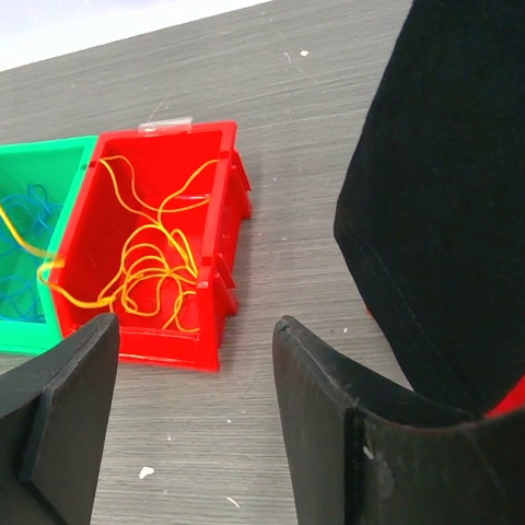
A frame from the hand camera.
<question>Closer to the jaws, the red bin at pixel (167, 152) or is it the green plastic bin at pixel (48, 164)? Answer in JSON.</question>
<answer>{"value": "red bin"}</answer>
